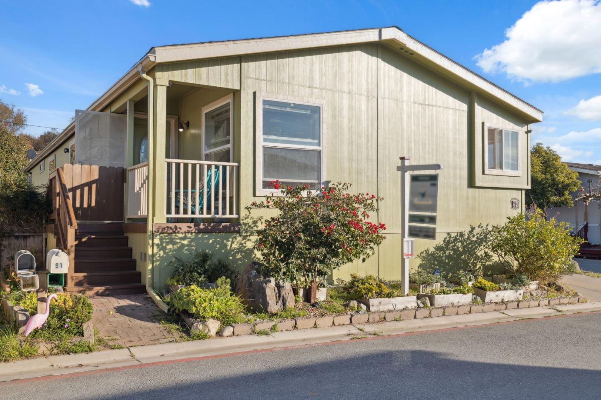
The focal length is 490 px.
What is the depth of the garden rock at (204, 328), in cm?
602.7
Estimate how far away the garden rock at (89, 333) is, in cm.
559.8
